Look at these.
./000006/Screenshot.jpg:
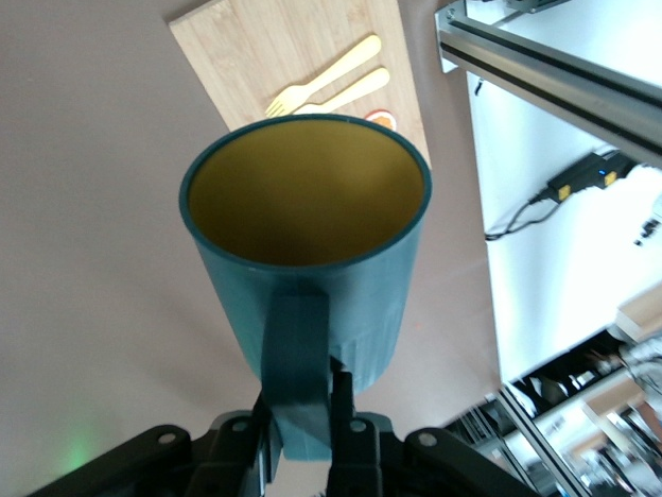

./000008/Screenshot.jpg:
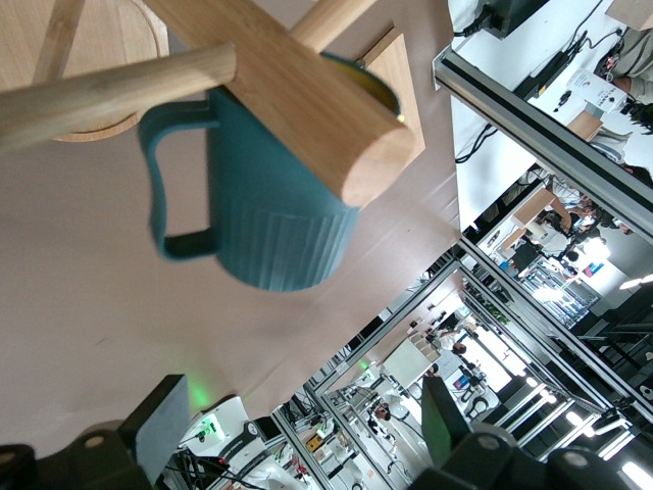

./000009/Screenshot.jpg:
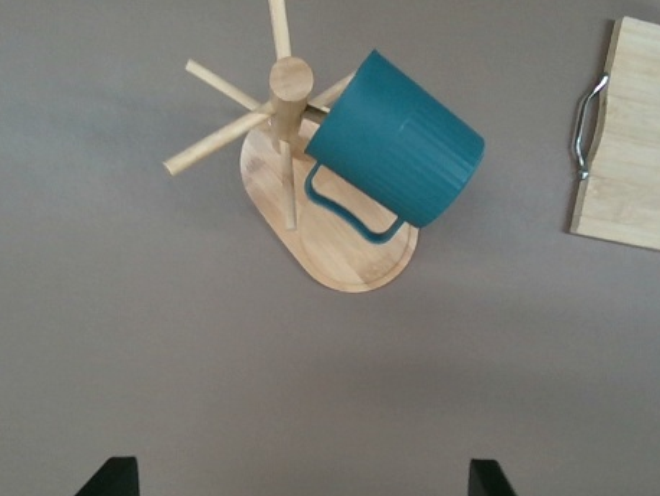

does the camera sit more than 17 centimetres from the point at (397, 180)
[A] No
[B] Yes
[B]

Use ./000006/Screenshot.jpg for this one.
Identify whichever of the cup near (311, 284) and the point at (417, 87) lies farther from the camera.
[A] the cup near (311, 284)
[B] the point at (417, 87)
[B]

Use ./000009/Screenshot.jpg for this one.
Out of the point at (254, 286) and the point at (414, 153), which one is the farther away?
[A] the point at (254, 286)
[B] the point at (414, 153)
[A]

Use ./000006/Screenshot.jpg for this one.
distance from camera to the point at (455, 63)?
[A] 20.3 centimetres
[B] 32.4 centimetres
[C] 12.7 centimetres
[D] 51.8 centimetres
[D]

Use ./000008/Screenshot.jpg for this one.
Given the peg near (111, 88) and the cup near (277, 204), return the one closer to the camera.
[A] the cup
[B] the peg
[B]

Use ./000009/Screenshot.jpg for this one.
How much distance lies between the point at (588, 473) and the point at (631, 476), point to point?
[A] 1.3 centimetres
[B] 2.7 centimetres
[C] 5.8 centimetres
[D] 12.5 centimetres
[C]

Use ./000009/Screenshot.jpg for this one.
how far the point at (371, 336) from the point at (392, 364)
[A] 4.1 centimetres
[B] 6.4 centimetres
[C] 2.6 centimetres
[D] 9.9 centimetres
[A]

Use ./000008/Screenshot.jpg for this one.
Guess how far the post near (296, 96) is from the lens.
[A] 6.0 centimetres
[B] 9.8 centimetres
[B]

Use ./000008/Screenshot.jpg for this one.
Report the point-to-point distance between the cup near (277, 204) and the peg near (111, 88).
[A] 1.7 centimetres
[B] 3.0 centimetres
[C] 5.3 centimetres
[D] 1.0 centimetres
[C]

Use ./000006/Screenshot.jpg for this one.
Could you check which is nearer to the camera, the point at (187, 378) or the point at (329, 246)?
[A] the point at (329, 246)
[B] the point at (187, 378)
[A]

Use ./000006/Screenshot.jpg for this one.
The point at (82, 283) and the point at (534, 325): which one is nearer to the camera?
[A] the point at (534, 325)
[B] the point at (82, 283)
[B]

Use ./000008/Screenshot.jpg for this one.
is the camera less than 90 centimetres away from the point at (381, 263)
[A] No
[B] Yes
[A]

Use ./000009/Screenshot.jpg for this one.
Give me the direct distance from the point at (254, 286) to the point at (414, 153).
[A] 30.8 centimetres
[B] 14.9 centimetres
[A]

